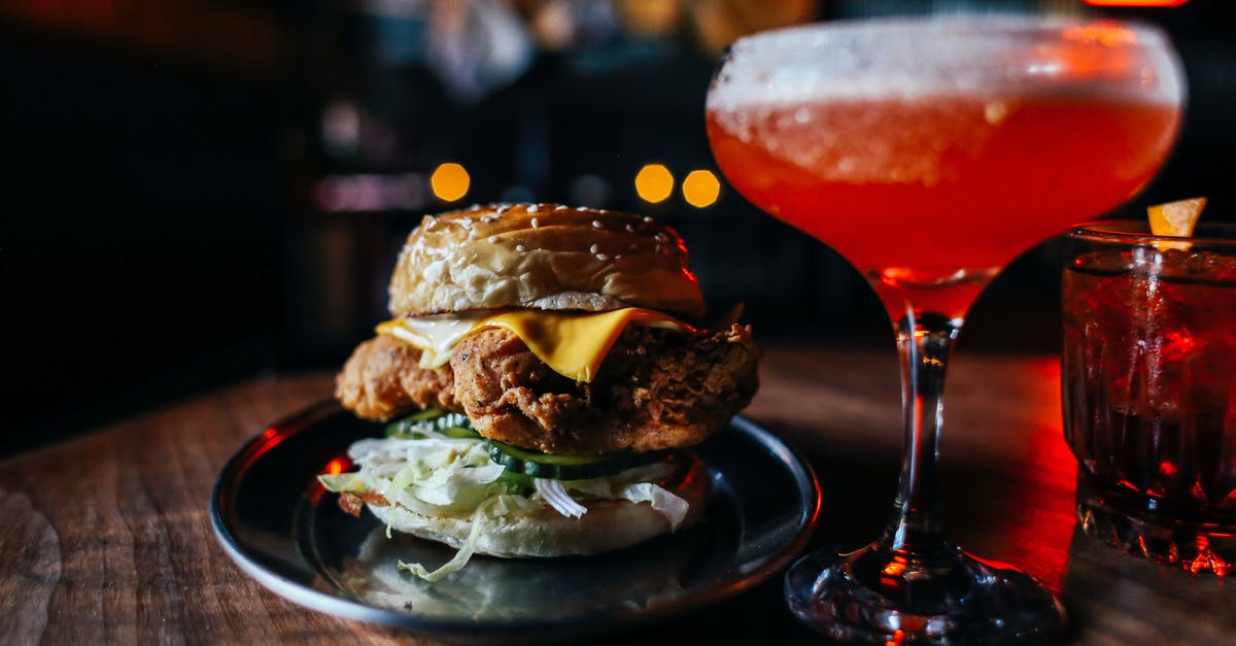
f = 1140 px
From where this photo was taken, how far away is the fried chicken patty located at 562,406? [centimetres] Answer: 33.8 cm
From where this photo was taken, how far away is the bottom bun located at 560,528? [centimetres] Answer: 32.5 cm
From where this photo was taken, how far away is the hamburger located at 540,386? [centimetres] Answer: 35.2 cm
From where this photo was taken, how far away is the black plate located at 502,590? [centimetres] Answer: 30.0 cm
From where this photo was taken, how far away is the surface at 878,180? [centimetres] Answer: 27.0 cm
